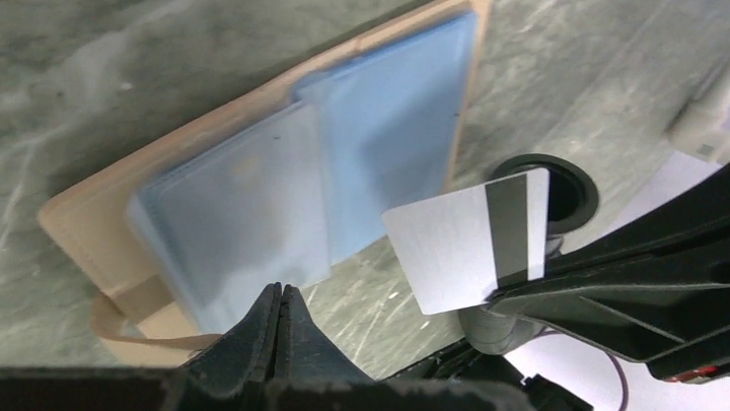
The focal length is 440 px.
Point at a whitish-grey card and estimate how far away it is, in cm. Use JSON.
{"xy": [466, 240], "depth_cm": 16.5}
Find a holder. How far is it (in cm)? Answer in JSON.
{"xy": [86, 214], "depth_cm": 11.2}
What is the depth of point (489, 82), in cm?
19.7
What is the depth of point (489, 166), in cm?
25.4
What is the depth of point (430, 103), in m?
0.17
